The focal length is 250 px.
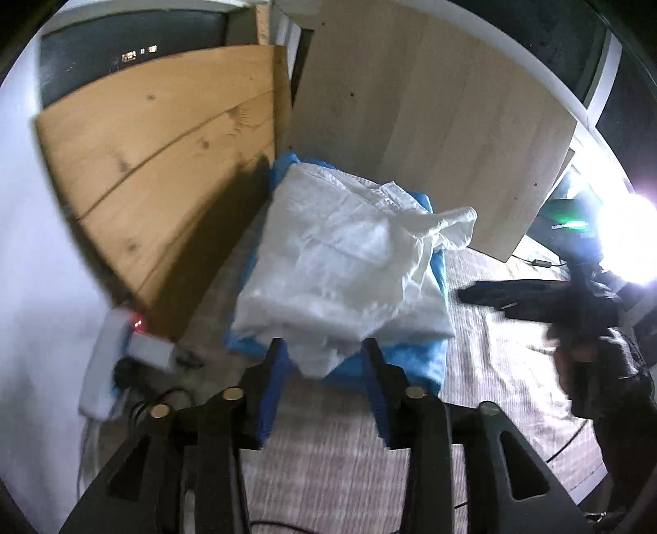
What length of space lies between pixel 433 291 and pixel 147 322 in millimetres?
306

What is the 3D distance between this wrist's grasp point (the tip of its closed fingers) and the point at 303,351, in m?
0.083

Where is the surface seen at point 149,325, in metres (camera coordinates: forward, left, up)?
(0.217, 0.188, -0.051)

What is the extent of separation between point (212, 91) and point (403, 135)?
0.312 m

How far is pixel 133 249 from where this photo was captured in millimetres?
176

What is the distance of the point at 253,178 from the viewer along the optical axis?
370 mm

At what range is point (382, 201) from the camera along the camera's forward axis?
1.014ft

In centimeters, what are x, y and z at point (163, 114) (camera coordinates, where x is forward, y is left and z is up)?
(16.1, 15.2, 15.1)

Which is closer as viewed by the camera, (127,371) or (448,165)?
(127,371)

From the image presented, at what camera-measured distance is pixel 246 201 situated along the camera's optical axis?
36.8 centimetres

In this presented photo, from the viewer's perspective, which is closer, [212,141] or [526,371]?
[212,141]

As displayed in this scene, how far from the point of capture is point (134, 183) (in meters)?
0.160

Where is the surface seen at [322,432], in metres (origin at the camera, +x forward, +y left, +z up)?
(0.233, 0.004, -0.165)

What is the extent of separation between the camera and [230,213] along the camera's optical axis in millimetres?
333

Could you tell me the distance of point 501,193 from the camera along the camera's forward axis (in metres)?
0.403

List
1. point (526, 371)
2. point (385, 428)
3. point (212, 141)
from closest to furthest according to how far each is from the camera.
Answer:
point (385, 428)
point (212, 141)
point (526, 371)

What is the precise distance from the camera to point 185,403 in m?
0.208

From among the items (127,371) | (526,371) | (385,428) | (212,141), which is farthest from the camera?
(526,371)

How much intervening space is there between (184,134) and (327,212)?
179mm

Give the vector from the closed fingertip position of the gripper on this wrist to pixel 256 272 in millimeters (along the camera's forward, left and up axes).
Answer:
(78, 59, 39)

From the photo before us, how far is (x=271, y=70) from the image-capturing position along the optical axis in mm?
313

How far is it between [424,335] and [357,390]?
0.342ft

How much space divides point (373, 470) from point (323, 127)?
505 millimetres

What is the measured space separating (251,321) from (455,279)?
0.376m

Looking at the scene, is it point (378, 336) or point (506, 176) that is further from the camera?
point (506, 176)

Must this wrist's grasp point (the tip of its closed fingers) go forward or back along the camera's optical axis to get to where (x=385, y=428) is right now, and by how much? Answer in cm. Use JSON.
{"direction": "back", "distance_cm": 6.1}

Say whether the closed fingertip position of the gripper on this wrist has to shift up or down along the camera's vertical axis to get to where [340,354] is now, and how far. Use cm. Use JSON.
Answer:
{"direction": "down", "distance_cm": 3.2}
